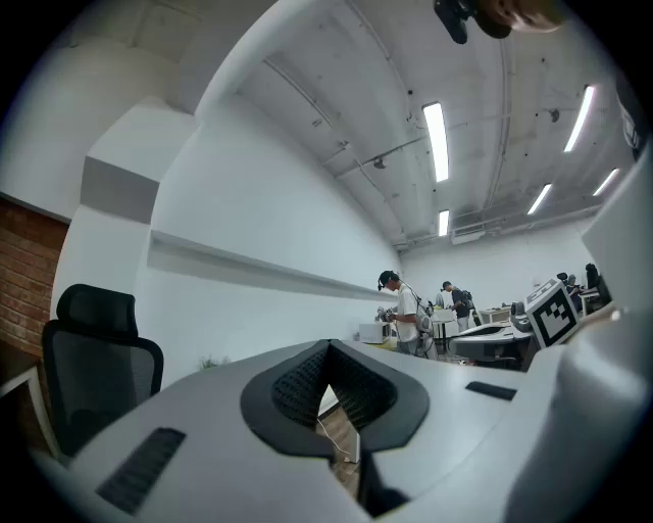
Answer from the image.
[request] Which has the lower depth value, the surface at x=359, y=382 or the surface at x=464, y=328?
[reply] surface at x=359, y=382
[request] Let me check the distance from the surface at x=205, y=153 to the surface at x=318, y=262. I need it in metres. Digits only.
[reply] 1.2
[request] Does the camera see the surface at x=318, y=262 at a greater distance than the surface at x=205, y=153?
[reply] Yep
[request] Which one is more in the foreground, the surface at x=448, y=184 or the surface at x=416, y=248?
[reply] surface at x=448, y=184
